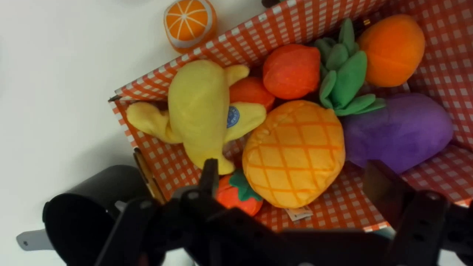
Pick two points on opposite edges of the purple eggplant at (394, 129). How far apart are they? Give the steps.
Actual span ~ 5.3 cm
Edges: (384, 107), (411, 167)
Apparent span = sqrt((411 - 384)**2 + (167 - 107)**2) = 66 px
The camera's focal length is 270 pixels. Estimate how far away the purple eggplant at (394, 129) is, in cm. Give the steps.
Distance = focal length * actual span / apparent span = 270 * 5.3 / 66 = 21.7 cm
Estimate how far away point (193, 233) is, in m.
0.116
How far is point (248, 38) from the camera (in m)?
0.205
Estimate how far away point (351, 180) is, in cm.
25.5
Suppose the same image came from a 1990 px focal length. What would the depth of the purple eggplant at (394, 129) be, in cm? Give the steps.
Distance = focal length * actual span / apparent span = 1990 * 5.3 / 66 = 159.8 cm
